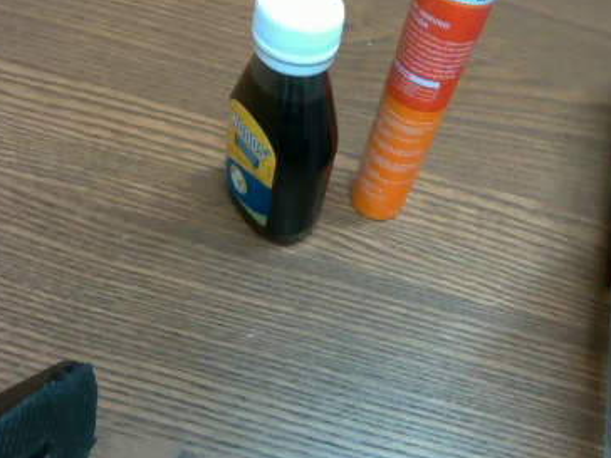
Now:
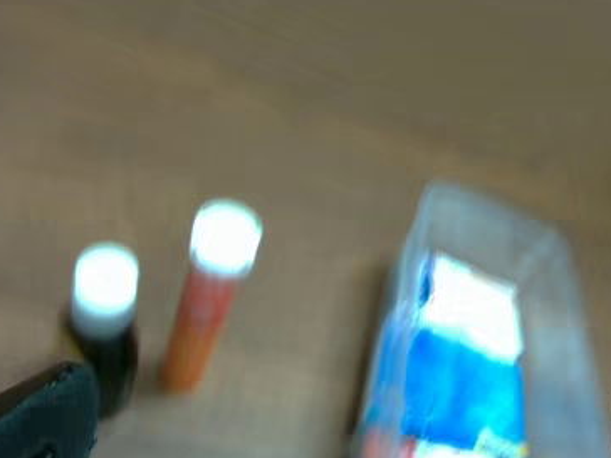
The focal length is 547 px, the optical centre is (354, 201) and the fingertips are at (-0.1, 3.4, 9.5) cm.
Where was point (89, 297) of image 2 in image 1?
[282, 24]
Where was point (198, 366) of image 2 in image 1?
[408, 177]
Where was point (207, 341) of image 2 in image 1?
[427, 128]
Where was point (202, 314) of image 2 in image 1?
[427, 77]
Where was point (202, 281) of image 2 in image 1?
[440, 6]
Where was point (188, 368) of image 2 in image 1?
[393, 177]
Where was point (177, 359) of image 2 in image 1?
[376, 171]
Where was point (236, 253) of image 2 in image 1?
out of view
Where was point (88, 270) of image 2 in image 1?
out of view
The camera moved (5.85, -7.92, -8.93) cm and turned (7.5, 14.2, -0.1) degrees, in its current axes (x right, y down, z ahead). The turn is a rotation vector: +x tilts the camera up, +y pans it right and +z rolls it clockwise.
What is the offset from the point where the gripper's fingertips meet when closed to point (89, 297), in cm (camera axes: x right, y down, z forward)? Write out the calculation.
Same point in image 1: (282, 24)
Lens distortion: small
Corrected for the turn = (282, 24) rotated by (-7.5, -14.2, 0.1) degrees = (142, 92)
Parallax in y = 92 - 297 = -205 px
Pixels from centre = 92 - 201 = -109 px
Depth = (focal length * move down - pixels from centre * move ahead) / parallax = (547 * (-7.92) - (-109) * (-8.93)) / (-205) = (-4332.24 - 973.37) / (-205) = -5305.61 / (-205) = 25.9 cm
Right of the camera = (x - centre x) * depth / focal length = (89 - 354) * 25.9 / 547 = -12.5 cm
Down from the camera = (y - centre y) * depth / focal length = (297 - 201) * 25.9 / 547 = 4.5 cm
Offset = (right, down, depth) - fingertips = (-12.5, 4.5, 25.9) - (-0.1, 3.4, 9.5) = (-12.4, 1.1, 16.4) cm
Between the fingers? no
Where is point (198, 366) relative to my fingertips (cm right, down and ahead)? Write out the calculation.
Same point in image 1: (408, 177)
Lens distortion: small
Corrected for the turn = (408, 177) rotated by (-7.5, -14.2, 0.1) degrees = (271, 249)
Parallax in y = 249 - 366 = -117 px
Pixels from centre = 249 - 201 = 48 px
Depth = (focal length * move down - pixels from centre * move ahead) / parallax = (547 * (-7.92) - 48 * (-8.93)) / (-117) = (-4332.24 - (-428.64)) / (-117) = -3903.6 / (-117) = 33.4 cm
Right of the camera = (x - centre x) * depth / focal length = (198 - 354) * 33.4 / 547 = -9.5 cm
Down from the camera = (y - centre y) * depth / focal length = (366 - 201) * 33.4 / 547 = 10.1 cm
Offset = (right, down, depth) - fingertips = (-9.5, 10.1, 33.4) - (-0.1, 3.4, 9.5) = (-9.4, 6.7, 23.9) cm
Between the fingers? no
